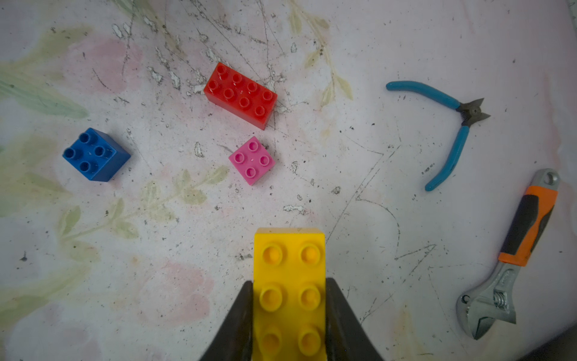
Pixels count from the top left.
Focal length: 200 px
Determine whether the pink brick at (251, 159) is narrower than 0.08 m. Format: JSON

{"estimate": true}

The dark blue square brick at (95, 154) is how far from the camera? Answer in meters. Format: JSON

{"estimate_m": 0.170}

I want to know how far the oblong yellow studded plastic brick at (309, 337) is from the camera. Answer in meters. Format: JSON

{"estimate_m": 0.084}

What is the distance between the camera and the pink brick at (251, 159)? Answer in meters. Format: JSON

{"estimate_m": 0.188}

